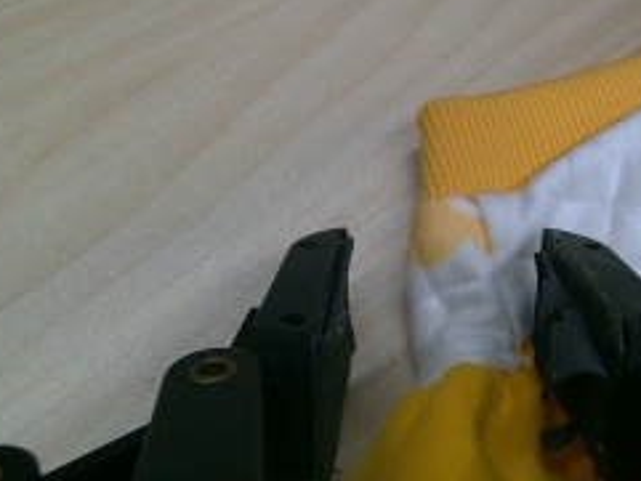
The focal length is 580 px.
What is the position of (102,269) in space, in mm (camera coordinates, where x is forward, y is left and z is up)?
(119, 42, -6)

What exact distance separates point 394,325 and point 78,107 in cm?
8.3

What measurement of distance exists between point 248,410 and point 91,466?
19 mm

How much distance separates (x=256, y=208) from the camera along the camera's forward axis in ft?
0.403

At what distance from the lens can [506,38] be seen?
13.9 cm

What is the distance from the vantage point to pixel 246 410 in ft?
0.202

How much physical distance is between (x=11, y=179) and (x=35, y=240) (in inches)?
0.60

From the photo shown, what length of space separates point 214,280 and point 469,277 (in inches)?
2.03

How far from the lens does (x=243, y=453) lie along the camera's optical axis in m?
0.056

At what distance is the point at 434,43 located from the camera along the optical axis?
0.138m

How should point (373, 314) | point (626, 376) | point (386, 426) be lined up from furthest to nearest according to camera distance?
point (373, 314) → point (386, 426) → point (626, 376)

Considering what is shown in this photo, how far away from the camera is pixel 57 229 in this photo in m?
0.122

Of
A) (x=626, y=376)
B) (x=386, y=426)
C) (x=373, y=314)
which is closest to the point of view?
(x=626, y=376)

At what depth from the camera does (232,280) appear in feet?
0.384

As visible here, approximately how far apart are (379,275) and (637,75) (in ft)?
0.201

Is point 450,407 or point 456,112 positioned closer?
point 450,407

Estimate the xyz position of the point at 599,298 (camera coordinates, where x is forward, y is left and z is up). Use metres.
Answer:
(0.069, -0.036, -0.007)

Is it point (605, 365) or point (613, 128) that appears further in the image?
point (613, 128)

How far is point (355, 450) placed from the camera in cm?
10.1

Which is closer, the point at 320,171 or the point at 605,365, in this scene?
the point at 605,365

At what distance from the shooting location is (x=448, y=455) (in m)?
0.073

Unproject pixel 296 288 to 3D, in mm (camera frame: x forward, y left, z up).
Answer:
(80, 3, -7)

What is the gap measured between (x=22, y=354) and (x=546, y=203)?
0.098 m
